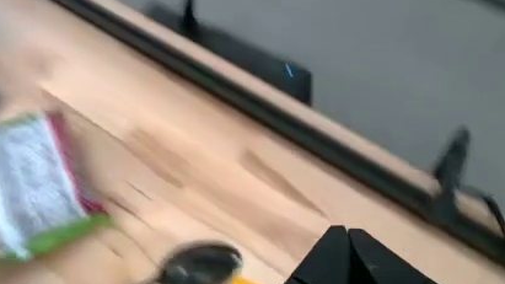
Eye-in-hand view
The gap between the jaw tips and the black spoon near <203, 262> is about 0.268 meters.
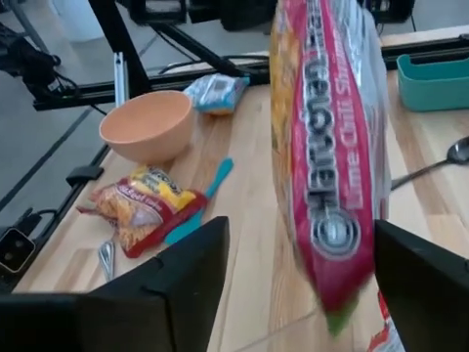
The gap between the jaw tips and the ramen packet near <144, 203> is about 0.327 meters.
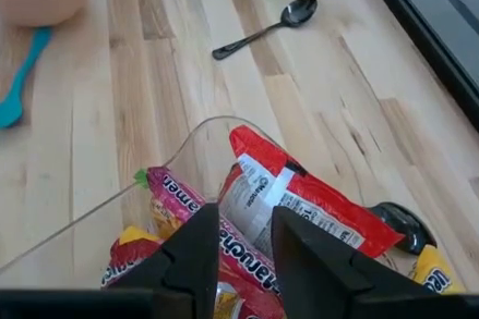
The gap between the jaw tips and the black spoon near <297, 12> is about 0.433 meters.
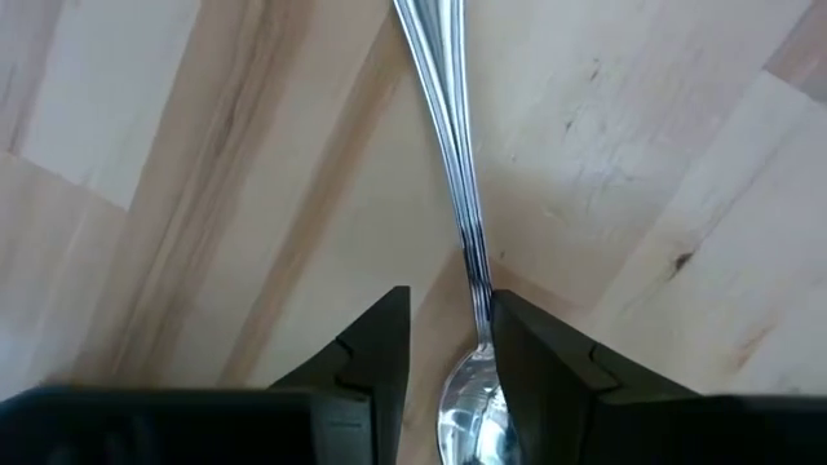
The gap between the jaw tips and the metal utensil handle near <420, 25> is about 0.070 meters.
